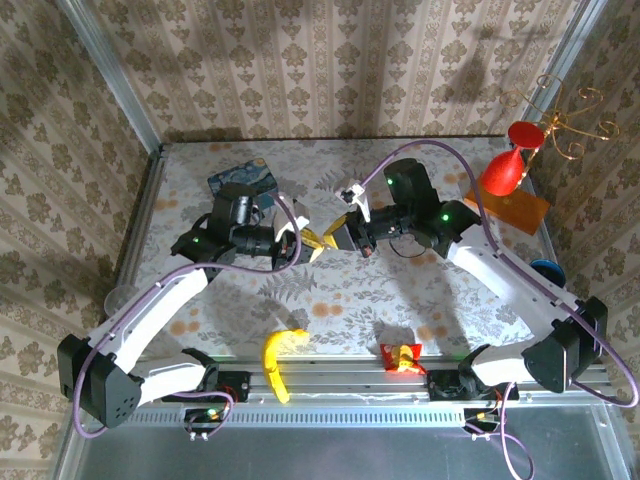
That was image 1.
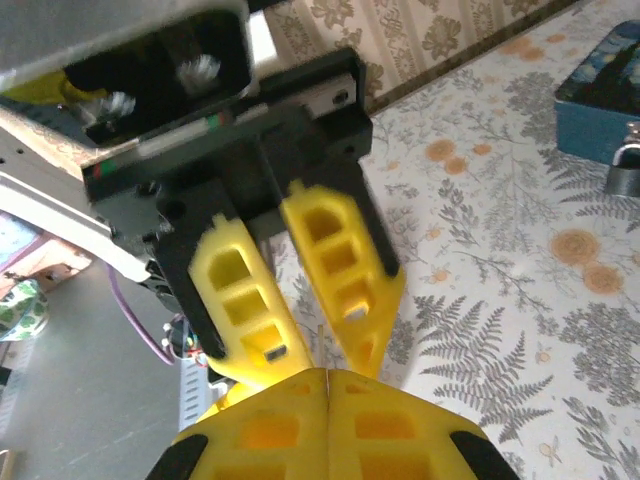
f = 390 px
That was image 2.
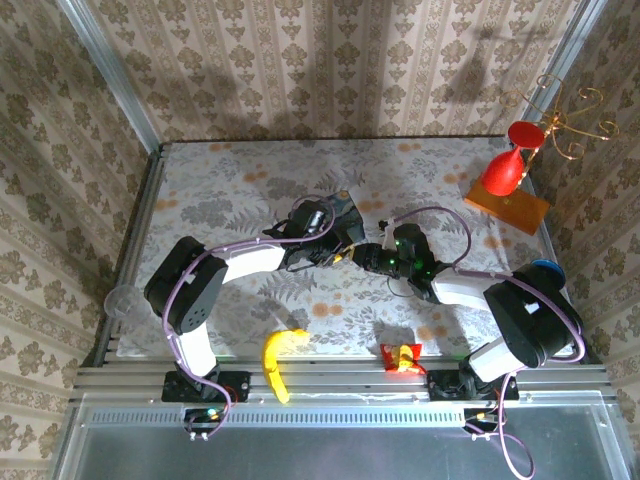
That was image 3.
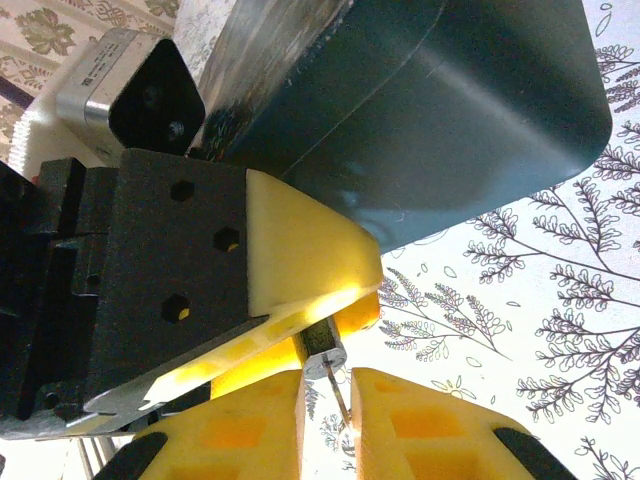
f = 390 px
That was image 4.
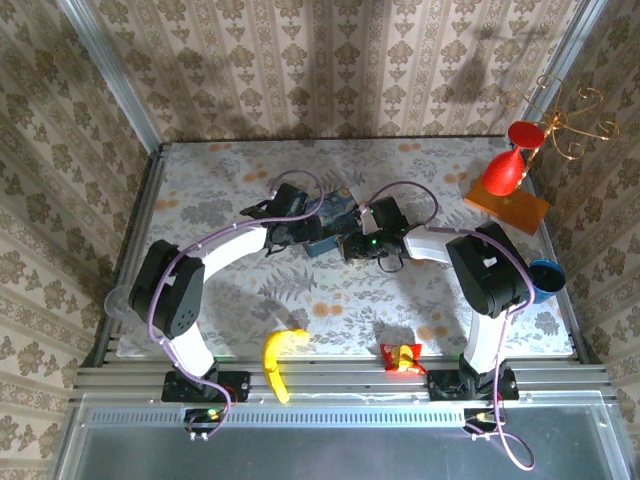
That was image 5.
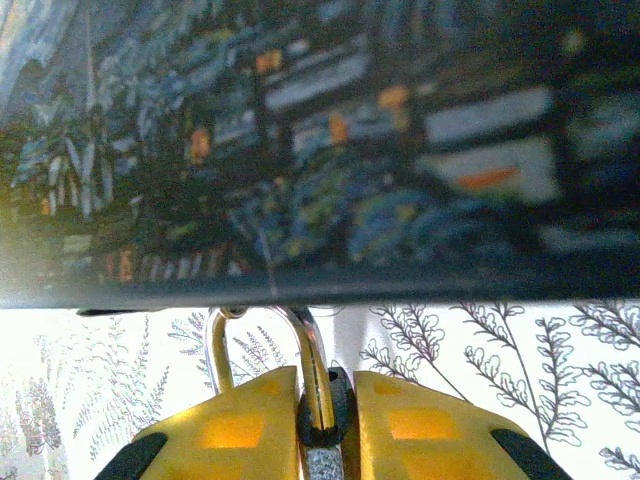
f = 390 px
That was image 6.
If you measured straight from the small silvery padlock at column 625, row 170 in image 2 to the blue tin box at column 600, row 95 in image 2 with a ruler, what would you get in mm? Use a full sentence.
The direct distance between the small silvery padlock at column 625, row 170 in image 2 and the blue tin box at column 600, row 95 in image 2 works out to 76 mm.

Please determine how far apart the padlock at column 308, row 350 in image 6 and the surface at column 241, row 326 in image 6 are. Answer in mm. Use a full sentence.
The real-world distance between the padlock at column 308, row 350 in image 6 and the surface at column 241, row 326 in image 6 is approximately 64 mm.

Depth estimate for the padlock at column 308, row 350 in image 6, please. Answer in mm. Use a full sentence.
As far as I can tell, the padlock at column 308, row 350 in image 6 is 81 mm from the camera.

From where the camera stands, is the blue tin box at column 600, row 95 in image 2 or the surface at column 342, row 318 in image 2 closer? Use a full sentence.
Measured from the camera, the closer of the blue tin box at column 600, row 95 in image 2 and the surface at column 342, row 318 in image 2 is the surface at column 342, row 318 in image 2.

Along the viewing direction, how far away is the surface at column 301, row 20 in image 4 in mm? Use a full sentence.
As far as I can tell, the surface at column 301, row 20 in image 4 is 81 mm from the camera.

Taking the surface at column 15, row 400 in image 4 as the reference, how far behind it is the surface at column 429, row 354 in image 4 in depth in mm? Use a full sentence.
Taking the surface at column 15, row 400 in image 4 as the reference, the surface at column 429, row 354 in image 4 is farther away by 87 mm.

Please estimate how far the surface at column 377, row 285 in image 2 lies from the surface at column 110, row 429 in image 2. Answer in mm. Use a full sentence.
From the surface at column 377, row 285 in image 2 to the surface at column 110, row 429 in image 2 it is 543 mm.

